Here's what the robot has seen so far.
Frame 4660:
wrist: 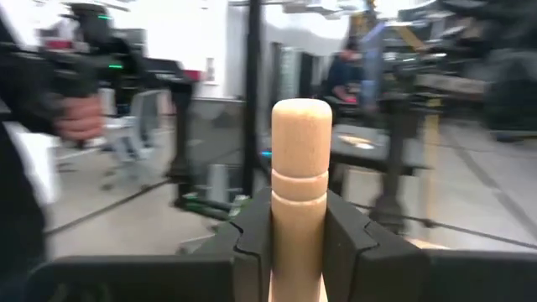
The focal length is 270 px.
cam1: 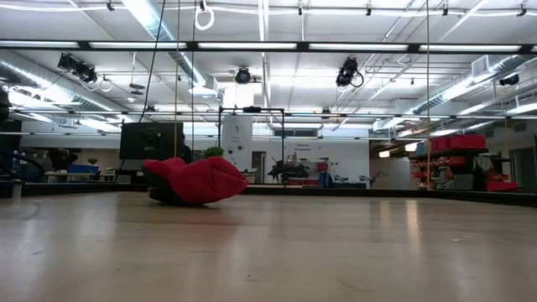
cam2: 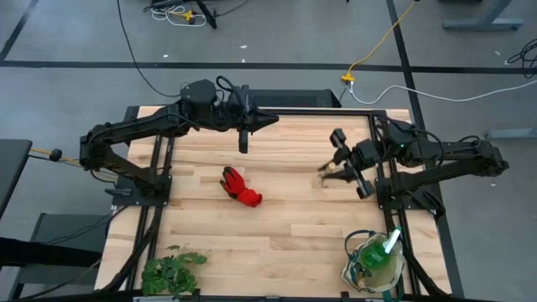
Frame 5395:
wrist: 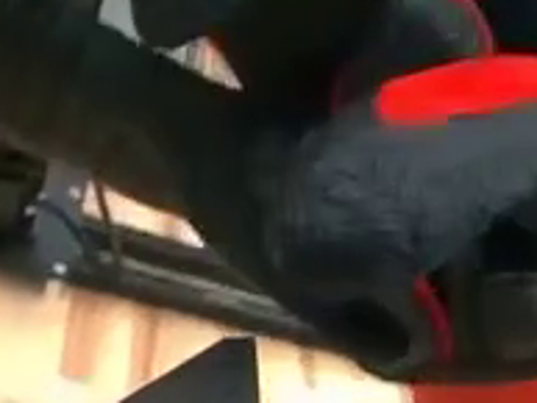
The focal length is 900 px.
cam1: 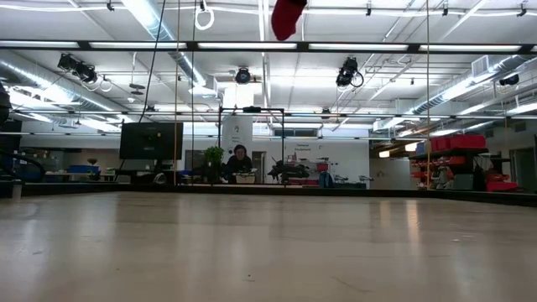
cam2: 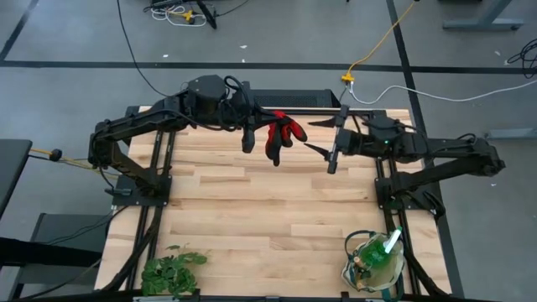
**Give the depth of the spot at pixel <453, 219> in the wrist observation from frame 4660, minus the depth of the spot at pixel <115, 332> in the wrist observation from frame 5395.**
79.7 inches.

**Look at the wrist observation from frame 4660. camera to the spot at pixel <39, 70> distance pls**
16.9 inches.

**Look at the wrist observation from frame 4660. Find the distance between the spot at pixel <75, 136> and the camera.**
18.6 inches.

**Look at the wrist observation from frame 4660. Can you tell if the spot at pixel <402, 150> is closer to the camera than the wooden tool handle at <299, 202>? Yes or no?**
No.

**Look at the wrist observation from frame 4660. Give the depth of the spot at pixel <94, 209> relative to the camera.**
94.8 inches.

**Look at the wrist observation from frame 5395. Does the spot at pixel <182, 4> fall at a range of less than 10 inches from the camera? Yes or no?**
Yes.

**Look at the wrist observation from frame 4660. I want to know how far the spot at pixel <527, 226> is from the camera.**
104.4 inches.

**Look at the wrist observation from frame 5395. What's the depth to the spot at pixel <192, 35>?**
5.0 inches.

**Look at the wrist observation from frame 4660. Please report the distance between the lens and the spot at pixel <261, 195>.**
3.7 inches.

